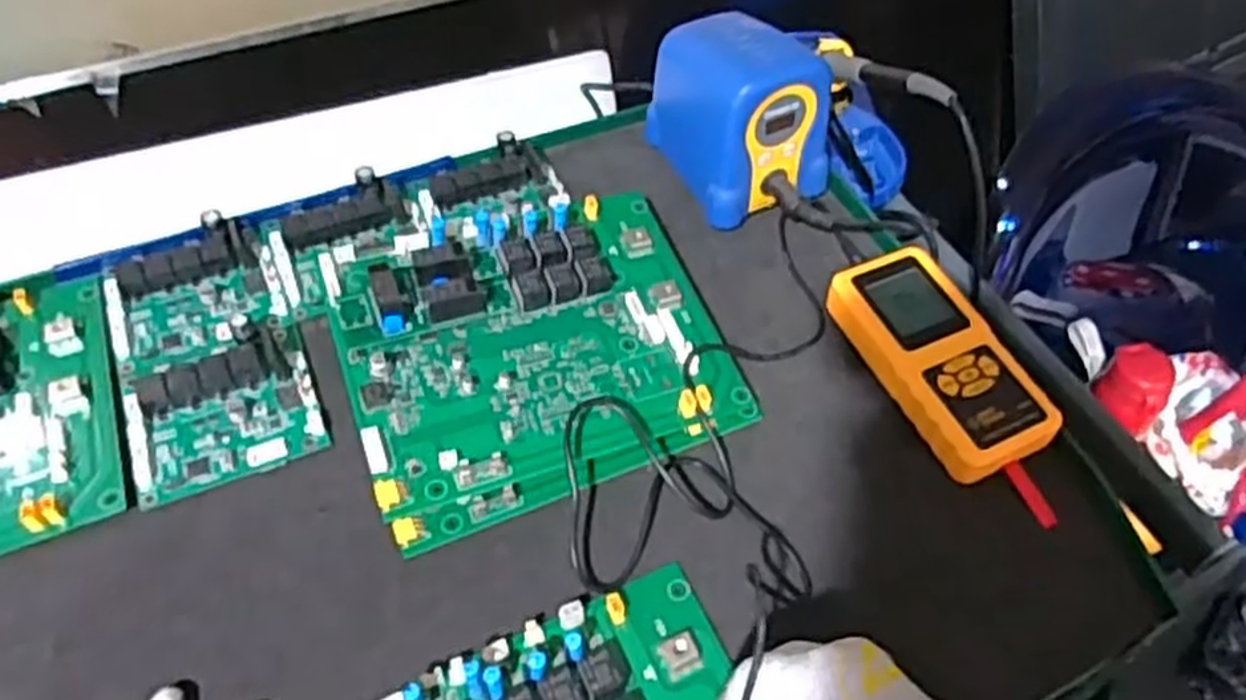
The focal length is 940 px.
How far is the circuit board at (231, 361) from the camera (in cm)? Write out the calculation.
Edge pixels: (169, 240), (239, 479)
Actual size ≈ 14.2 cm
Size in pixels = √((239 - 169)² + (479 - 240)²) = 249 px
Depth = focal length × actual size / size in pixels = 940 × 14.2 / 249 = 53.6 cm
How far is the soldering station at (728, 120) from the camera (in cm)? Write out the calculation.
Edge pixels: (733, 11), (733, 229)
Actual size ≈ 14.6 cm
Size in pixels = 229 - 11 = 218 px
Depth = focal length × actual size / size in pixels = 940 × 14.6 / 218 = 63.0 cm
